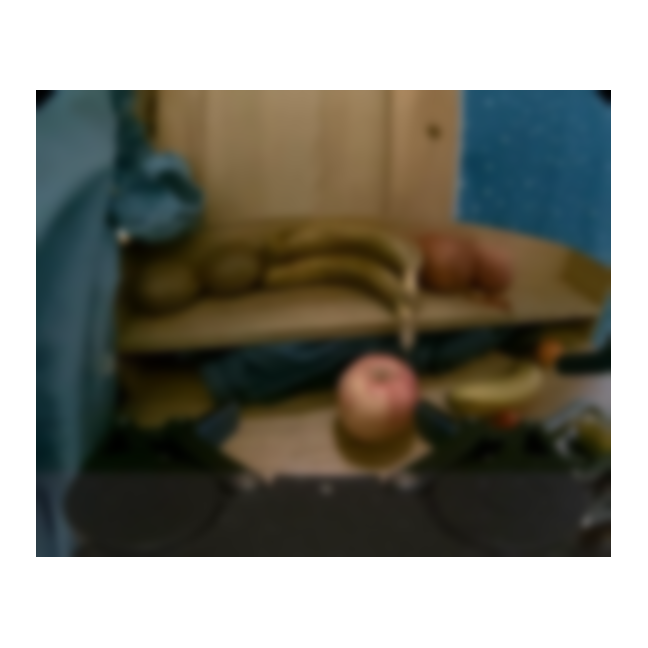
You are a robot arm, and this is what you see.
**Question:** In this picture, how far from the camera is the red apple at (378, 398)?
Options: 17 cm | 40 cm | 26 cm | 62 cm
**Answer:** 17 cm

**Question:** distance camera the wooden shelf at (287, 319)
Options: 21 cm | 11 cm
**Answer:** 21 cm

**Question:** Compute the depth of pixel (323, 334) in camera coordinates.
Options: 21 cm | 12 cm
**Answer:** 21 cm

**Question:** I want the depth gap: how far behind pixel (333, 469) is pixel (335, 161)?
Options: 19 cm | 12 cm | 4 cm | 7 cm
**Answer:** 7 cm

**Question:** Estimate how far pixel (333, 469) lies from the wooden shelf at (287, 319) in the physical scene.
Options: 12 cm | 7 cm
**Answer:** 12 cm

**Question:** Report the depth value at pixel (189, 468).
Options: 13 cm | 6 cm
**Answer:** 6 cm

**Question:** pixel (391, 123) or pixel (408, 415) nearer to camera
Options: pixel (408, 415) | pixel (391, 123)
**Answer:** pixel (408, 415)

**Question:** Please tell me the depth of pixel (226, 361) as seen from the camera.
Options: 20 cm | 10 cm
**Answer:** 20 cm

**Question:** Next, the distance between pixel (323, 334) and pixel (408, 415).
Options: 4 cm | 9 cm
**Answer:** 9 cm

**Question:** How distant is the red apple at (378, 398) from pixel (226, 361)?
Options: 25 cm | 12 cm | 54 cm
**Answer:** 12 cm

